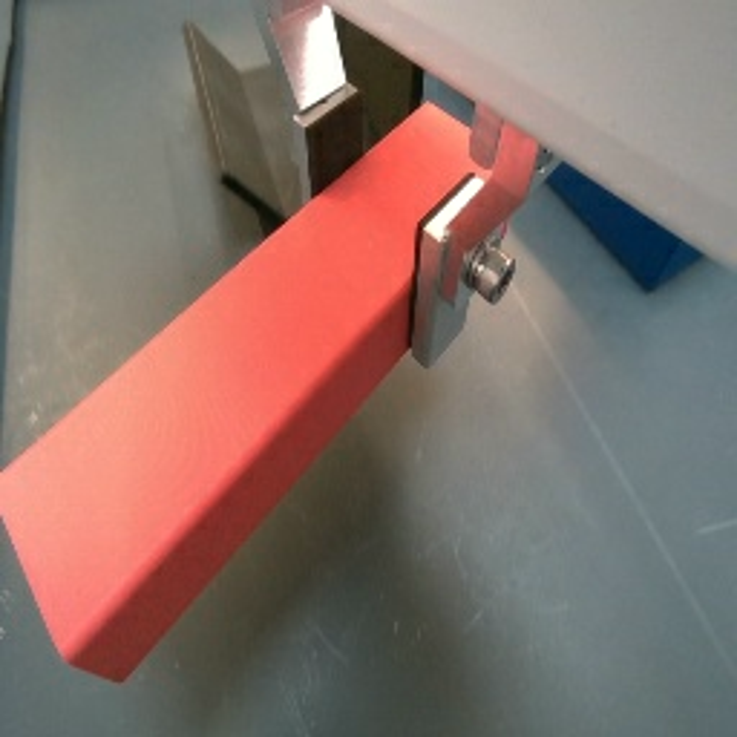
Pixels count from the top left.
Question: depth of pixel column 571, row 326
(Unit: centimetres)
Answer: 22.0 centimetres or so.

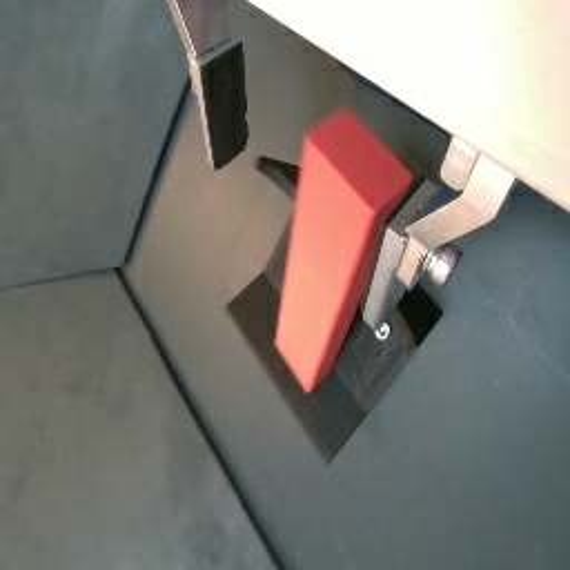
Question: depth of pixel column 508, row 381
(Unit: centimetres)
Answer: 21.0 centimetres or so.

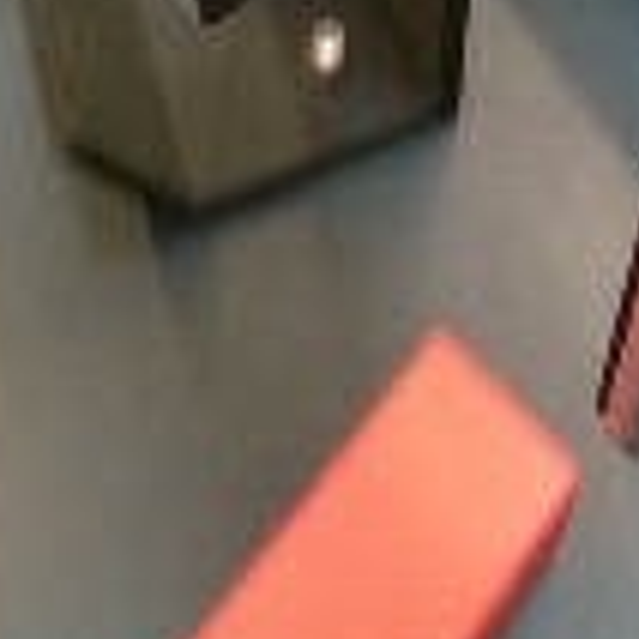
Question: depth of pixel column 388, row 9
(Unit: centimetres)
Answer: 27.7 centimetres or so.

